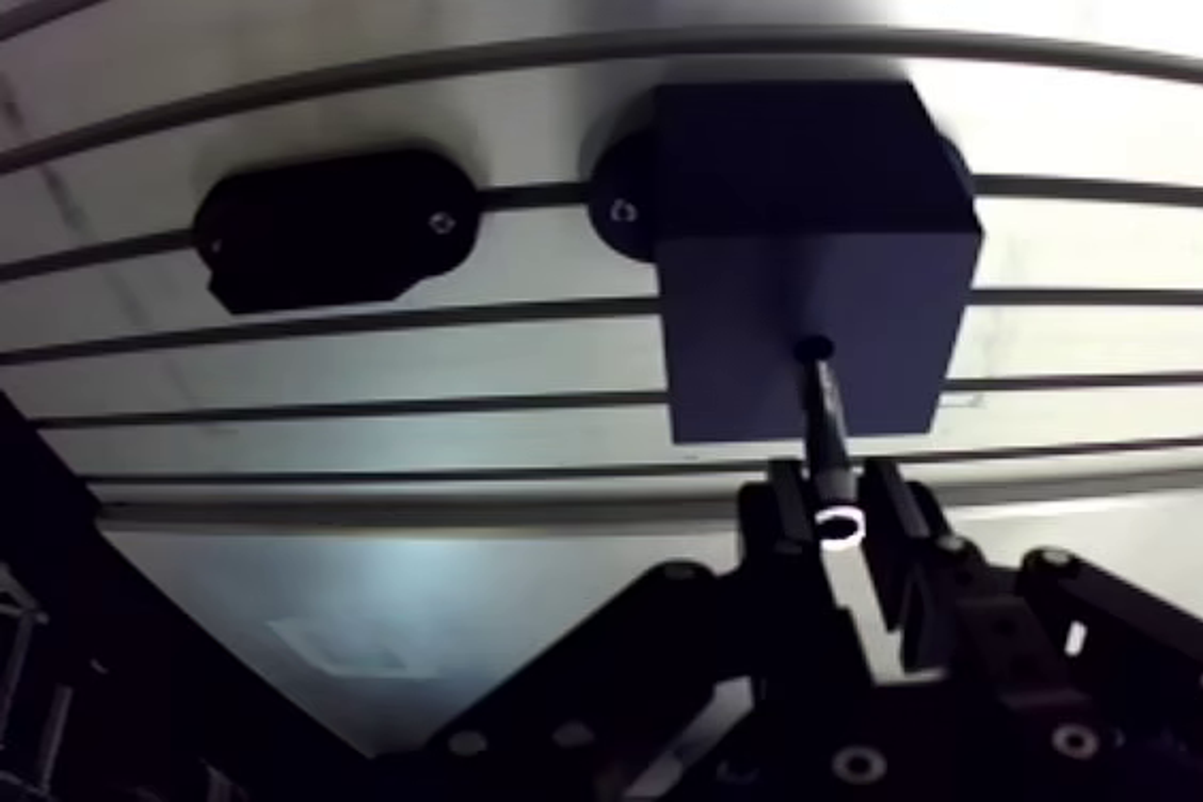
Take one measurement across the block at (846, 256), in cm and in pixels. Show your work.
Real span ≈ 7.3 cm
Endpoints: (655, 265), (977, 251)
Span in the image = √((977 − 655)² + (265 − 251)²) = 322 px
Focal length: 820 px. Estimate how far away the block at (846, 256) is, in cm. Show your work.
Distance = focal length × real span ÷ span in the image = 820 × 7.3 ÷ 322 = 18.6 cm
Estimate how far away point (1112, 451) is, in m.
0.363
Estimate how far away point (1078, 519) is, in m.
0.386
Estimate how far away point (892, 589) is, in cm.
14.8
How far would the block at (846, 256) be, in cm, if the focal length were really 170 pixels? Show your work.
Distance = focal length × real span ÷ span in the image = 170 × 7.3 ÷ 322 = 3.9 cm
